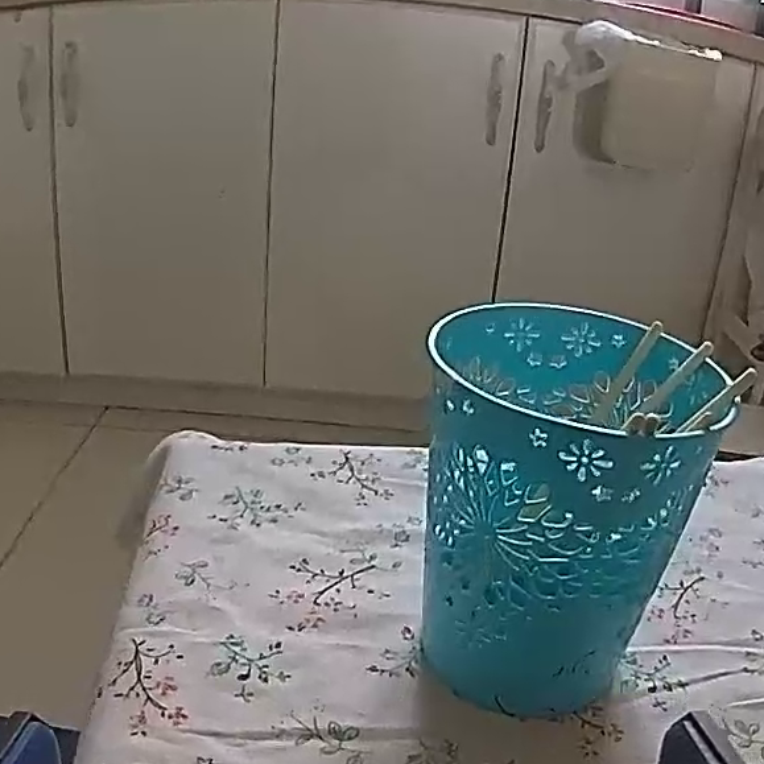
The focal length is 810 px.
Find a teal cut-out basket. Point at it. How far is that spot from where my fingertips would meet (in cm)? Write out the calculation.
Where the fingertips would meet: pixel (353, 712), depth ≈ 13.1 cm
Teal cut-out basket: pixel (554, 515), depth ≈ 29.9 cm
Forward = object depth - fingertip depth = 29.9 - 13.1 = 16.8 cm
Right of the fingertips ≈ 7.5 cm
Down from the fingertips ≈ -2.9 cm
Total distance = √(forward² + right² + down²) = √(16.8² + 7.5² + (-2.9)²) = 18.6 cm
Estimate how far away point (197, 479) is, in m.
0.51
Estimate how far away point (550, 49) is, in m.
1.06
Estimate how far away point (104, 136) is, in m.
1.19
